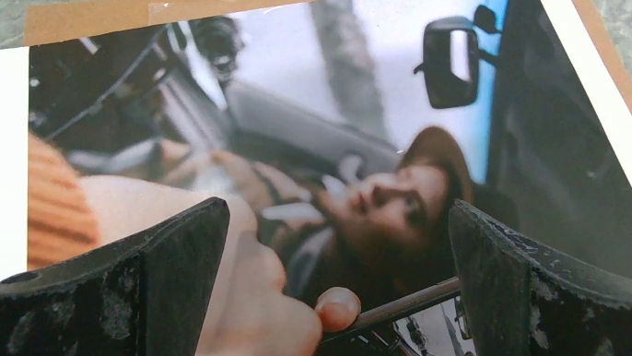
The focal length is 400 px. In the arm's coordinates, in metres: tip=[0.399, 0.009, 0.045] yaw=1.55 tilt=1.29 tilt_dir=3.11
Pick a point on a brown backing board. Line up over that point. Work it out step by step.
Brown backing board: pixel (67, 21)
Where the gripper would land: (334, 222)
Offset right in the picture ≈ -0.140 m
Offset up in the picture ≈ 0.099 m
Picture right, in the arm's axes = (cos(yaw), sin(yaw)) = (cos(1.55), sin(1.55)) = (0.021, 1.000)
Picture up, in the arm's axes = (-sin(yaw), cos(yaw)) = (-1.000, 0.021)
Move = offset right × picture right + offset up × picture up = -0.140 × (0.021, 1.000) + 0.099 × (-1.000, 0.021) = (-0.102, -0.138) m
Target = tip + move = (0.399, 0.009) + (-0.102, -0.138) = (0.297, -0.129) m
Length of the move = √((-0.102)² + (-0.138)²) = 0.172 m
Lined up already (within 0.02 m)? 0.172 ≥ 0.02, so no
